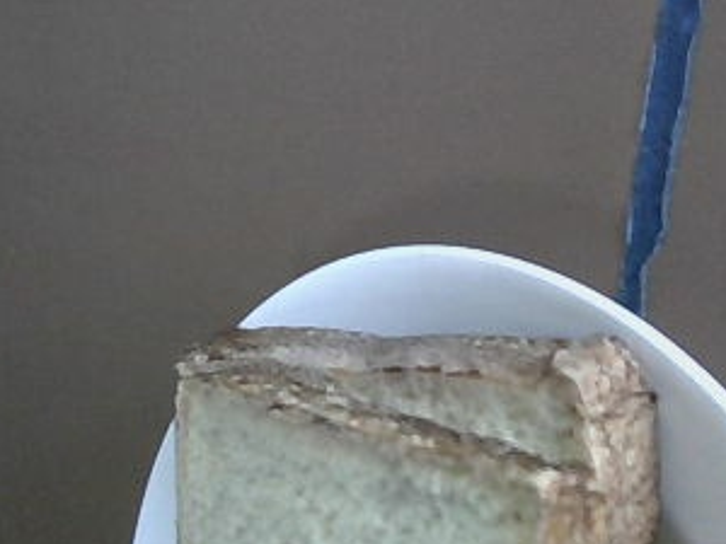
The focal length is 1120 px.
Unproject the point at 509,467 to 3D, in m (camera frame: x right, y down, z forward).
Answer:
(0.020, 0.027, 0.155)

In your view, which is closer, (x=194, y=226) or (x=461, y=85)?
(x=461, y=85)

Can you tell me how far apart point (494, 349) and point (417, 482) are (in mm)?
41

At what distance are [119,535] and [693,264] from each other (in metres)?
0.217

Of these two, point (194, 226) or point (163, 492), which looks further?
point (194, 226)

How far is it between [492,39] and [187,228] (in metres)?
0.123

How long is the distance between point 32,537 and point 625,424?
0.274m

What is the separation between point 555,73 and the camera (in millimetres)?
243

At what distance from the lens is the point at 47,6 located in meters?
0.405

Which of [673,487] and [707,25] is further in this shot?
[707,25]

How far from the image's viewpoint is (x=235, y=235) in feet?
1.054

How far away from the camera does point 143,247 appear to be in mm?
354

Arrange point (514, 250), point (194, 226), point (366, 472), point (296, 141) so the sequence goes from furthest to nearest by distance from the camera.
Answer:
point (194, 226) > point (296, 141) > point (514, 250) > point (366, 472)

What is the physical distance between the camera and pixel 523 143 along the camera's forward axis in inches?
9.79

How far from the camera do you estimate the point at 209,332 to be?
329 mm

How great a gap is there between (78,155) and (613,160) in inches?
8.46

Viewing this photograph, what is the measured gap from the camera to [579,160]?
238 mm

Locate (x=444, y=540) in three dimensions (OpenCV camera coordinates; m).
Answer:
(0.012, 0.039, 0.163)

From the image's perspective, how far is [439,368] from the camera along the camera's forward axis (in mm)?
201

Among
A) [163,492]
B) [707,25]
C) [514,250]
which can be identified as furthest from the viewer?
[163,492]

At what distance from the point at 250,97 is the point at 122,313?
8.8 centimetres

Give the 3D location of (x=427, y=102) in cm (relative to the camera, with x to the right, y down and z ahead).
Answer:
(1.6, -4.1, 27.0)

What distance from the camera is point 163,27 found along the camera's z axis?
0.352 meters
